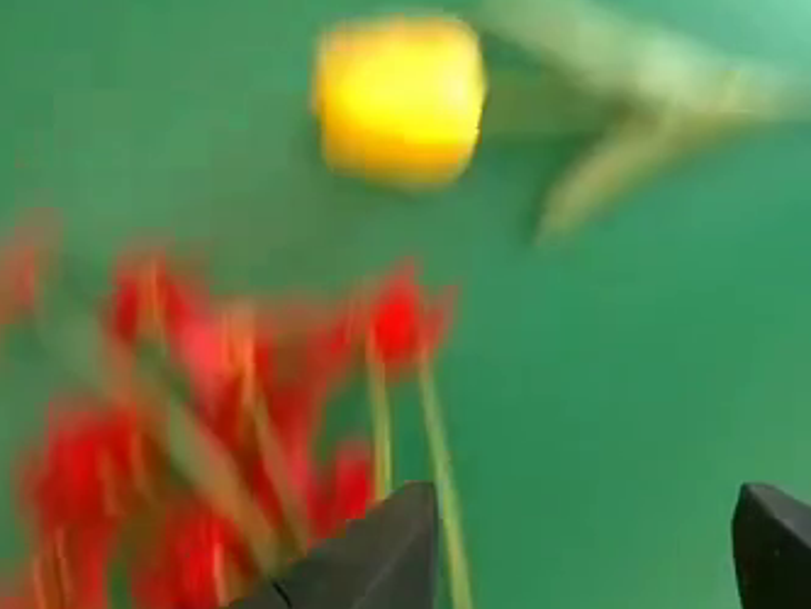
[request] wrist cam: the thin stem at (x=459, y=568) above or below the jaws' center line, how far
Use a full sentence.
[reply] For the arm to point straight at the thin stem at (x=459, y=568), its up/down shift in the gripper's own frame is 89 millimeters down.
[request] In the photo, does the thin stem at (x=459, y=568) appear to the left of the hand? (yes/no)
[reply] yes
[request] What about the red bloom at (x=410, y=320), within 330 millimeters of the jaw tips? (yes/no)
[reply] yes
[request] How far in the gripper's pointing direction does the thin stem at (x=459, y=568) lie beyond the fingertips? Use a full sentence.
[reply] The remaining forward travel before the fingers are even with the thin stem at (x=459, y=568) is 123 millimeters.
